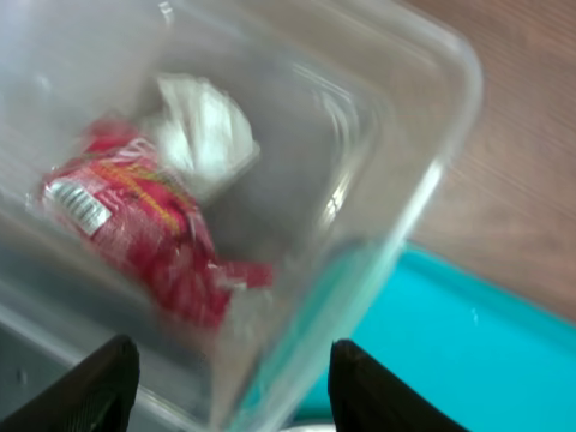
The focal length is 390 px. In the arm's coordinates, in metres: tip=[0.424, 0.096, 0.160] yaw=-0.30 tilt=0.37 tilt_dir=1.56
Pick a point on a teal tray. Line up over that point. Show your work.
Teal tray: pixel (515, 372)
Where the gripper would land: (262, 243)
Gap right in the image ~ 0.164 m
Gap up in the image ~ -0.079 m
Image right, in the arm's axes = (cos(yaw), sin(yaw)) = (cos(-0.30), sin(-0.30)) = (0.955, -0.296)
Image up, in the arm's axes = (-sin(yaw), cos(yaw)) = (0.296, 0.955)
Move = gap right * image right + gap up * image up = 0.164 * (0.955, -0.296) + (-0.079) * (0.296, 0.955) = (0.133, -0.124) m
New position = tip + move = (0.424, 0.096) + (0.133, -0.124) = (0.557, -0.028) m
Distance to move = sqrt(0.133**2 + (-0.124)**2) = 0.182 m
Lined up already (within 0.02 m)? 0.182 >= 0.02, so no
